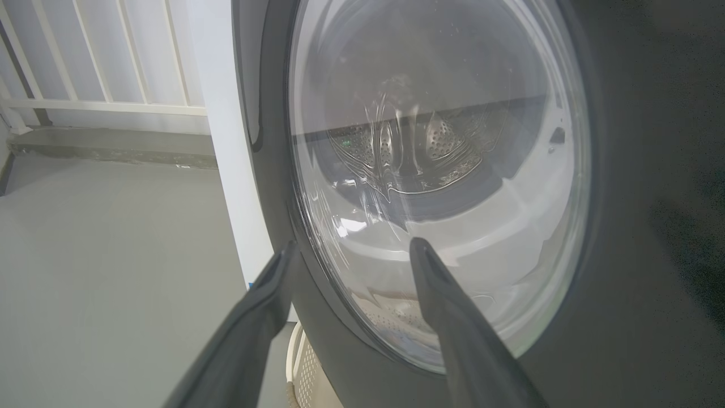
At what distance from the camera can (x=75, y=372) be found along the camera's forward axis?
18.46 inches

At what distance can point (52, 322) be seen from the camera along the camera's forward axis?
539 millimetres

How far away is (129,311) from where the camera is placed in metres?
0.580

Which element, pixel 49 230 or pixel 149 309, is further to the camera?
pixel 49 230

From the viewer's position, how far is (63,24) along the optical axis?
831 mm

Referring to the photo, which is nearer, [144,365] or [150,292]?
[144,365]

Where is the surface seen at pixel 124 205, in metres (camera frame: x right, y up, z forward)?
(-0.745, -0.023, 0.864)

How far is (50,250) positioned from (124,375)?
48.7 cm

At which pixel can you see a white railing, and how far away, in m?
(102, 68), 0.915 m

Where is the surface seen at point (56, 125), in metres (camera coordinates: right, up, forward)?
(-1.220, 0.292, 1.063)

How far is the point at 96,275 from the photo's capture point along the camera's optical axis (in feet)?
2.116

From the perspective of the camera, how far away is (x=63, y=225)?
77.4 cm

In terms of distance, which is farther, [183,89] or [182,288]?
[183,89]

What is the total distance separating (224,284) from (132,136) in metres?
0.841

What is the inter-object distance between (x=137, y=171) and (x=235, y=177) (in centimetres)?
90.9

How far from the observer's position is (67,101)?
96.4cm

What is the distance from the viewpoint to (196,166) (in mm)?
1049

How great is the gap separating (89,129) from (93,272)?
0.782 meters
